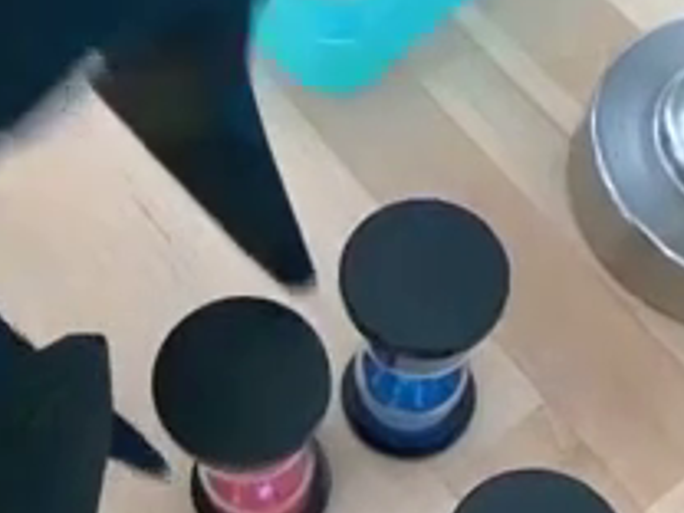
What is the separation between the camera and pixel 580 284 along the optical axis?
1.309 feet

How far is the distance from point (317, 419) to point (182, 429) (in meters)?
0.034

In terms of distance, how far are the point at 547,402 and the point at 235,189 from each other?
167 millimetres

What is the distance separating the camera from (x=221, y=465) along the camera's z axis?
0.269 metres

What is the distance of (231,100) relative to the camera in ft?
0.810

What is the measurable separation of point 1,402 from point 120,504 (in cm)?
28.9

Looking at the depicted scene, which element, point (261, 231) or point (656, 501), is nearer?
point (261, 231)

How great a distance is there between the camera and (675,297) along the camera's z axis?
1.251 feet

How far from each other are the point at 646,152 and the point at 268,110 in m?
0.151

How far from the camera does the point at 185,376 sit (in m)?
0.278

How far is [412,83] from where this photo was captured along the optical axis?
1.449 feet

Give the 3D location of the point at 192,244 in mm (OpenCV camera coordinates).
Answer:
(-57, -5, 408)

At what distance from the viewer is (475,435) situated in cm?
37.4

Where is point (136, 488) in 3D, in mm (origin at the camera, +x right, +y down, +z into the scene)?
(-70, 78, 366)

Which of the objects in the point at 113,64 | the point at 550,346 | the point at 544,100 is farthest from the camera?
the point at 544,100

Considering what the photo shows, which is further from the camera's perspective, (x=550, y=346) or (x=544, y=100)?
(x=544, y=100)

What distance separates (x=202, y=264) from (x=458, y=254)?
138mm

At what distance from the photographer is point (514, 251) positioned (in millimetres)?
406

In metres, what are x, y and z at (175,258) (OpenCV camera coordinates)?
(-0.063, 0.000, 0.405)

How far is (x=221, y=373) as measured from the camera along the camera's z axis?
10.96 inches

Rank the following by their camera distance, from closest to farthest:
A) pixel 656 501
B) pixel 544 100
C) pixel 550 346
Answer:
pixel 656 501 → pixel 550 346 → pixel 544 100

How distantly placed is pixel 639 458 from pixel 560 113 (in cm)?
14.3
